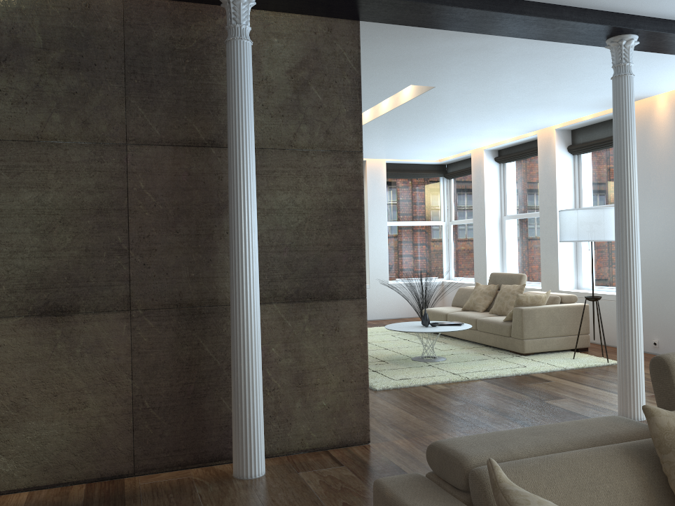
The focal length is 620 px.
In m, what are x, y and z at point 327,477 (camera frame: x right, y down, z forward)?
(-0.06, 1.32, 3.66)

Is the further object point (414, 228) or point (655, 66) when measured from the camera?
point (414, 228)

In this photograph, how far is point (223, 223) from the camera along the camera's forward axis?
3.93m

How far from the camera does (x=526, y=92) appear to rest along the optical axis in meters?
6.74

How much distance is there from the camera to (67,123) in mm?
3630

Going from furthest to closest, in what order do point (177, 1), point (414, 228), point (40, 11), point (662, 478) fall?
1. point (414, 228)
2. point (177, 1)
3. point (40, 11)
4. point (662, 478)

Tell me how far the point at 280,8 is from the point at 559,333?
5.36 metres

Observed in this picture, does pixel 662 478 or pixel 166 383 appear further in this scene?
pixel 166 383

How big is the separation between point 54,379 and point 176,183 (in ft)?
4.43

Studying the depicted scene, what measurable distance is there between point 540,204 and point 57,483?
7.62 meters

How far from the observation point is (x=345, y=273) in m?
4.21

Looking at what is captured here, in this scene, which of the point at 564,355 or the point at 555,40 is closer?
the point at 555,40

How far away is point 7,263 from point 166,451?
4.75ft

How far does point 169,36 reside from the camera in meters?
3.82

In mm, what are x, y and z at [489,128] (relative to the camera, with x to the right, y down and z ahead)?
(2137, -1757, 8737)

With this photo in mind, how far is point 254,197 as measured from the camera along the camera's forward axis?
3727 mm

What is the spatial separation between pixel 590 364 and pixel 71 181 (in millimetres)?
5544

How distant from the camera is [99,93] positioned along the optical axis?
12.1 feet

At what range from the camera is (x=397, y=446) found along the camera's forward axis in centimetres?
419

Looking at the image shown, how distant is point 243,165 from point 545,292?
5.17 m

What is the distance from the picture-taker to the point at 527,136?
9528 mm

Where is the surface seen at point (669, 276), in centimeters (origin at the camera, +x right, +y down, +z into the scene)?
(382, 27, 715)

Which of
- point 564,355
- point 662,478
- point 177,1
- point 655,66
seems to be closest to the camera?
point 662,478
